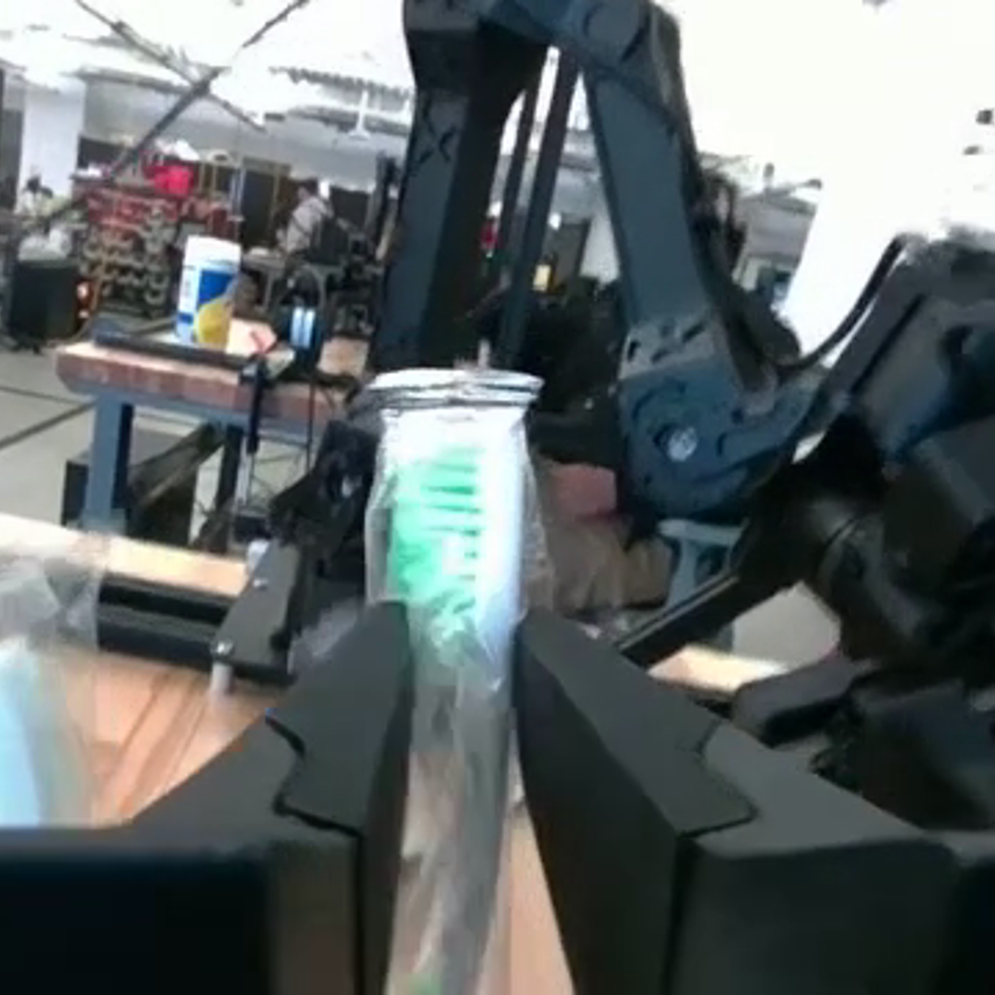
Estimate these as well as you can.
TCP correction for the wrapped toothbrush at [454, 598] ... Left by 0.2 cm / up by 1.0 cm
